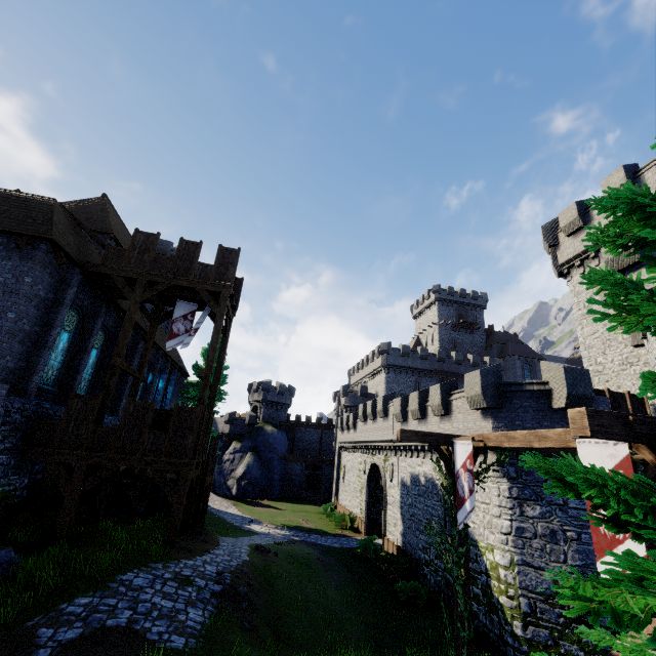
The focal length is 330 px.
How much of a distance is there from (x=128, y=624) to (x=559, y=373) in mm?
17070

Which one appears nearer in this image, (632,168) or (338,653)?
(338,653)

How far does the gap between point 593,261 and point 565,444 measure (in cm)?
1975

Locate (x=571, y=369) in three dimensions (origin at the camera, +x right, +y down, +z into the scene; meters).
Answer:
(10.68, 1.82, 14.39)

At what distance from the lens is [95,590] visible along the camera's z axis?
27.8 ft

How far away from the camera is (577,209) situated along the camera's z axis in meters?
21.1

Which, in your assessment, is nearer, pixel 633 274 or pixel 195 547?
pixel 195 547

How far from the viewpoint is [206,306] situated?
59.0 ft

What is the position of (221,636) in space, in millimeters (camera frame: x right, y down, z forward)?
(-2625, 7623, 8117)

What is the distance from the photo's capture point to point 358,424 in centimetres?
3722

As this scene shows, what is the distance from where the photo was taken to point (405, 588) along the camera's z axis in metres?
17.6

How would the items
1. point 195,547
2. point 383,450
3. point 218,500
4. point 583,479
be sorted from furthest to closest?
point 218,500 > point 383,450 > point 195,547 > point 583,479

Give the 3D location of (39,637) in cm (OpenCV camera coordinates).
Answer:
(-612, 656, 696)

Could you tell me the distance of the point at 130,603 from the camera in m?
8.27

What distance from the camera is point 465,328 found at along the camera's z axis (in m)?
62.0

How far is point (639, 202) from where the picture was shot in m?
2.52

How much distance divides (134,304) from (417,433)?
1330 cm

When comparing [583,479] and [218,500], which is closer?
[583,479]

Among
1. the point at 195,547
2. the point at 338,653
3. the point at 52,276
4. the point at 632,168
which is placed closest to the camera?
the point at 338,653

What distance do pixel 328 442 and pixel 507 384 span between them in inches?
1890

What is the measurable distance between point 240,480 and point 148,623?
136ft

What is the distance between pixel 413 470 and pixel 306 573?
10187mm

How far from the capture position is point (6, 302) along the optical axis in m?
12.2
